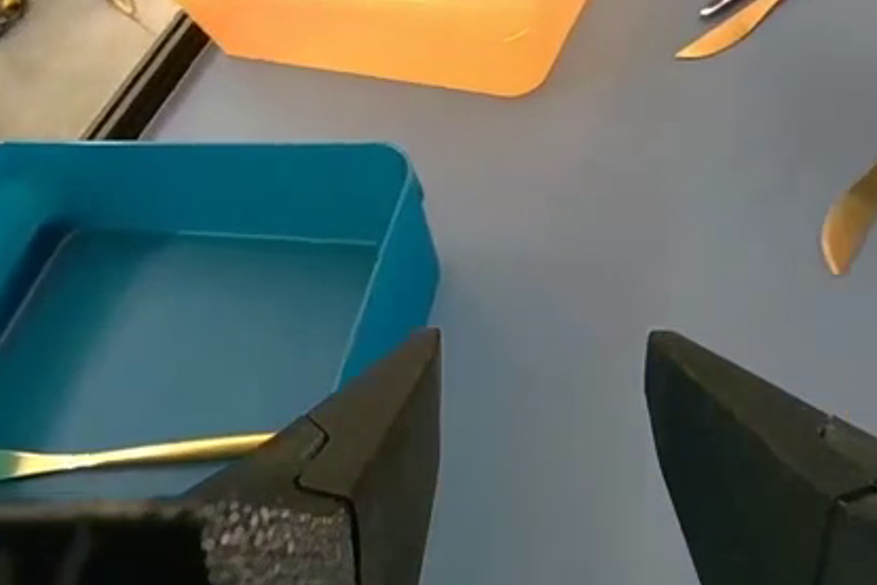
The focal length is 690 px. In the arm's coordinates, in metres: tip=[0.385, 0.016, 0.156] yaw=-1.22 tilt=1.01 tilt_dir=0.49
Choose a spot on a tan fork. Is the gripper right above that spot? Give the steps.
Tan fork: pixel (98, 461)
Spot straight below the gripper: (616, 568)
Error right in the picture ≈ -0.222 m
Error up in the picture ≈ 0.053 m
Picture right, in the arm's axes = (cos(yaw), sin(yaw)) = (cos(-1.22), sin(-1.22)) = (0.344, -0.939)
Picture up, in the arm's axes = (-sin(yaw), cos(yaw)) = (0.939, 0.344)
Move = error right · picture right + error up · picture up = -0.222 · (0.344, -0.939) + 0.053 · (0.939, 0.344) = (-0.027, 0.227) m
Goal = tip + move = (0.385, 0.016) + (-0.027, 0.227) = (0.358, 0.243) m
Length of the move = √((-0.027)² + 0.227²) = 0.229 m
Lined up (within 0.02 m)? 0.229 ≥ 0.02, so no
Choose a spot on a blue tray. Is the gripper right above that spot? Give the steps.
Blue tray: pixel (404, 254)
Spot straight below the gripper: (616, 568)
Error right in the picture ≈ -0.067 m
Error up in the picture ≈ 0.107 m
Picture right, in the arm's axes = (cos(yaw), sin(yaw)) = (cos(-1.22), sin(-1.22)) = (0.344, -0.939)
Picture up, in the arm's axes = (-sin(yaw), cos(yaw)) = (0.939, 0.344)
Move = error right · picture right + error up · picture up = -0.067 · (0.344, -0.939) + 0.107 · (0.939, 0.344) = (0.077, 0.100) m
Goal = tip + move = (0.385, 0.016) + (0.077, 0.100) = (0.462, 0.116) m
Length of the move = √(0.077² + 0.100²) = 0.126 m
Lined up (within 0.02 m)? 0.126 ≥ 0.02, so no
